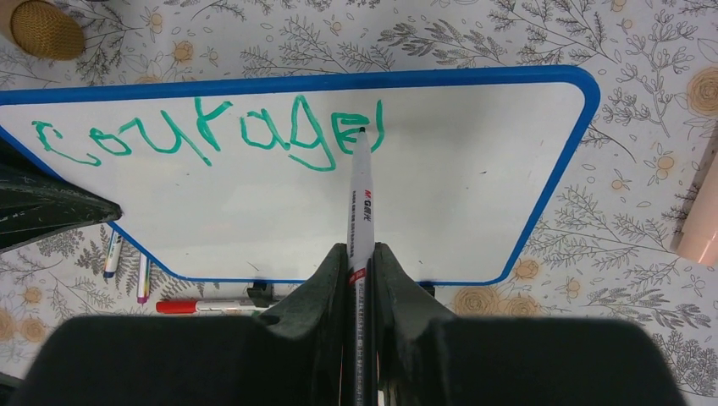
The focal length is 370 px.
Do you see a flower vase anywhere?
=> No
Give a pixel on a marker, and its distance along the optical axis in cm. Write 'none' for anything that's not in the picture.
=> (361, 194), 14.4 cm
